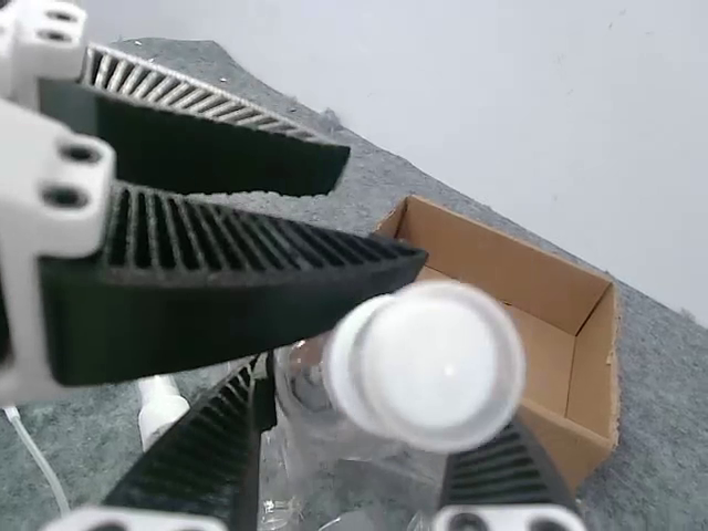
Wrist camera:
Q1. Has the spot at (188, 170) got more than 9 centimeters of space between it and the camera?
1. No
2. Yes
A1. 2.

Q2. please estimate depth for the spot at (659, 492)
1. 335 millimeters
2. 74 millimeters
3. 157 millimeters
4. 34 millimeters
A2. 1.

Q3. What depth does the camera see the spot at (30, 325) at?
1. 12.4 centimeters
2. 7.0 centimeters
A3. 2.

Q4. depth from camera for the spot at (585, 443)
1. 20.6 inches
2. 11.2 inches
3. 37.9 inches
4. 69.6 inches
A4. 2.

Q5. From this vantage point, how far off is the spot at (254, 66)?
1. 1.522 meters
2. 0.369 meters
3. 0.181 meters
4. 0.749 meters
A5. 4.

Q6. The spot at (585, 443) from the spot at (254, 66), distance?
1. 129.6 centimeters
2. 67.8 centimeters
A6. 2.

